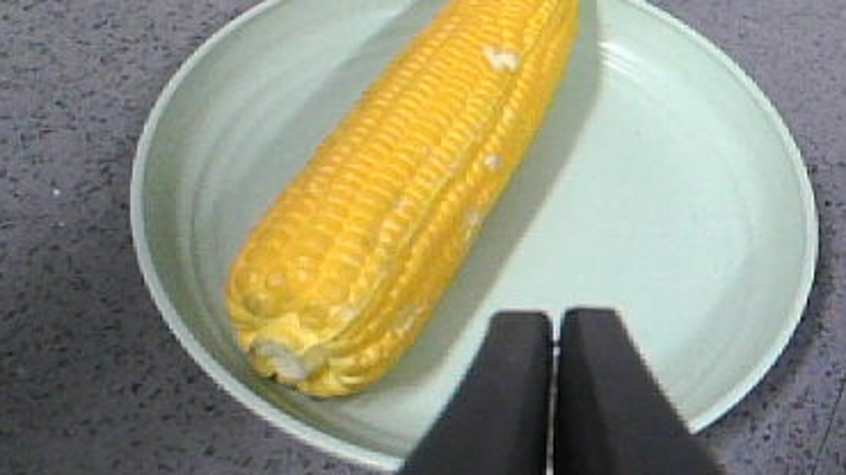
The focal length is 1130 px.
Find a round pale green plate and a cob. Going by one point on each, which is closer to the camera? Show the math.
Round pale green plate: at (659, 202), depth ~ 35.5 cm
Cob: at (355, 254), depth ~ 27.6 cm
Comparison: 27.6 < 35.5
Closer to the camera: cob
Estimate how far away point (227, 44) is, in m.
0.35
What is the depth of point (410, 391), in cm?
29.5
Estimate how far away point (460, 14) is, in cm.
34.0
